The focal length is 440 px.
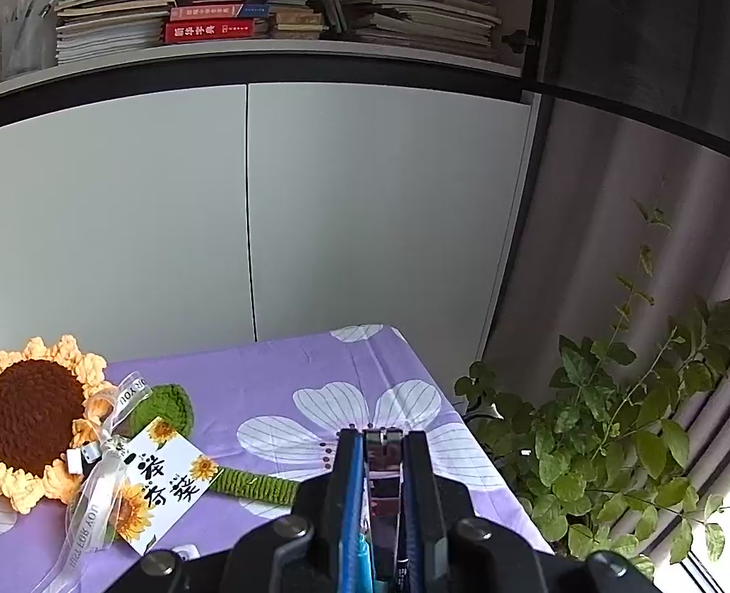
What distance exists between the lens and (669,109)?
0.498 m

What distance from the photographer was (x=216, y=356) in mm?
523

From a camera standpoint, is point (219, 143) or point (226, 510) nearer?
point (226, 510)

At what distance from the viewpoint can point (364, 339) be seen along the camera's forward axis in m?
0.580

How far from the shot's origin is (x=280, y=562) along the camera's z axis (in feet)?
0.223

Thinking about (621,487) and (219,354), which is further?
(621,487)

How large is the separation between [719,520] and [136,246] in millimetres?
1071

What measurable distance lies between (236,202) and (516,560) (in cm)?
67.2

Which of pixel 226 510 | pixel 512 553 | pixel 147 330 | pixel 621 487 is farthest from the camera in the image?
pixel 147 330

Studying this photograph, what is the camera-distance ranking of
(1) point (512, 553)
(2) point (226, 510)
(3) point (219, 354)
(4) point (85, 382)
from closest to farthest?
(1) point (512, 553)
(2) point (226, 510)
(4) point (85, 382)
(3) point (219, 354)

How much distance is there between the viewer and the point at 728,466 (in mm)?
497

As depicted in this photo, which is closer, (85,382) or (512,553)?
(512,553)

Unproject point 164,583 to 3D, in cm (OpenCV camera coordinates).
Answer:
(-3.7, 5.0, 5.9)

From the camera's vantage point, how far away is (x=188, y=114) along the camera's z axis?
0.563 m

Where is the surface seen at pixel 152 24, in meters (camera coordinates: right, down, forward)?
(-0.331, -0.427, 0.515)

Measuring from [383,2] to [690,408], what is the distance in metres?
0.913

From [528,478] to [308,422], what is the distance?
1.255 feet

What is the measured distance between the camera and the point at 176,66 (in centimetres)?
53.6

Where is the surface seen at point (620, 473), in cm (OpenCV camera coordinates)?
(43.4, 29.4, 59.9)

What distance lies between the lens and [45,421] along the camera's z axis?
12.50 inches

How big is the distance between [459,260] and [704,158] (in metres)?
0.534

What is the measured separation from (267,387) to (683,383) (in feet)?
2.014

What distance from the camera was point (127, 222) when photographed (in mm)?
604
